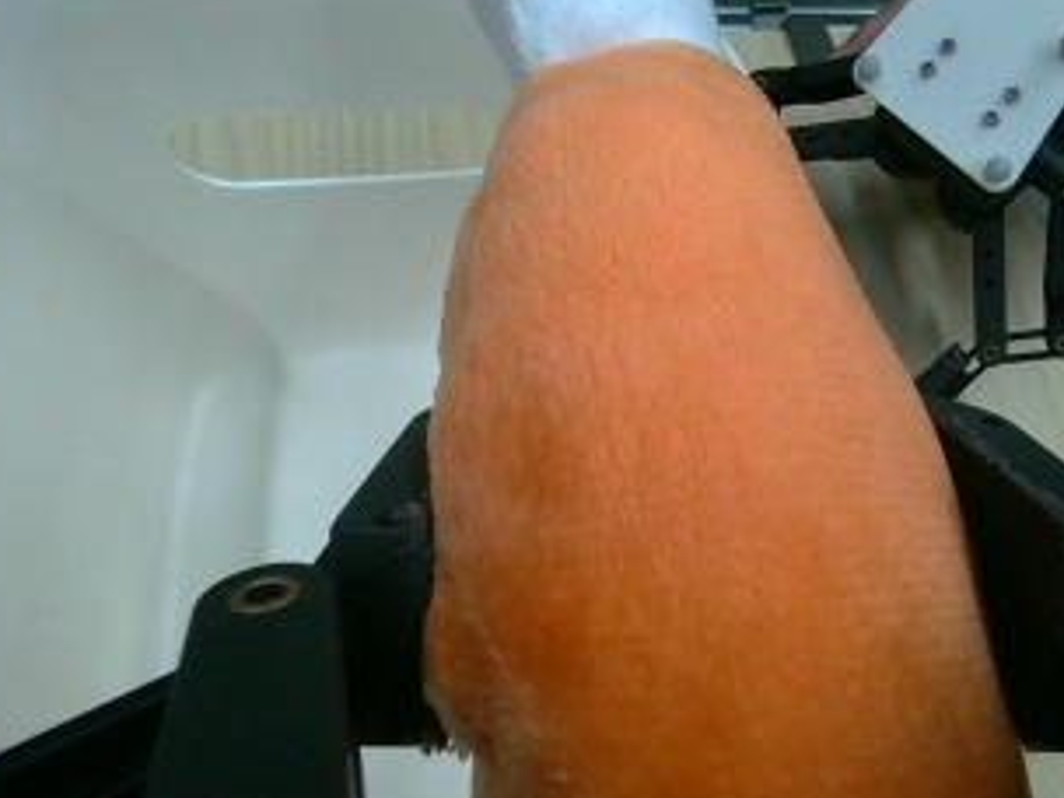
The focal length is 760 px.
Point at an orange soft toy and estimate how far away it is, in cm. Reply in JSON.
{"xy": [705, 642], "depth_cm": 6.0}
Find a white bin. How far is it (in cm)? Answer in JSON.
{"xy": [166, 323], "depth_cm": 23.2}
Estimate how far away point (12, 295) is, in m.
0.19
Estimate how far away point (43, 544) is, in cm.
19.7
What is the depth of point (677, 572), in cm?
6.1
